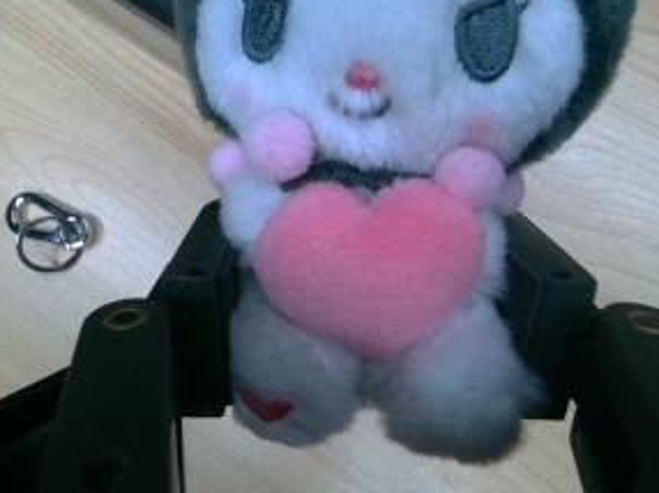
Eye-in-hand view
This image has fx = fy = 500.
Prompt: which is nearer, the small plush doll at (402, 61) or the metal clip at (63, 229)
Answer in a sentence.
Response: Looking at the small plush doll at (402, 61) and the metal clip at (63, 229), what sits nearer the lens is the small plush doll.

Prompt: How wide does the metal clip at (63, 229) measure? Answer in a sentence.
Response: The metal clip at (63, 229) has a width of 46 mm.

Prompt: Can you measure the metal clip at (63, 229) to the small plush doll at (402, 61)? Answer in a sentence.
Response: The segment joining the metal clip at (63, 229) and the small plush doll at (402, 61) has a length of 237 mm.

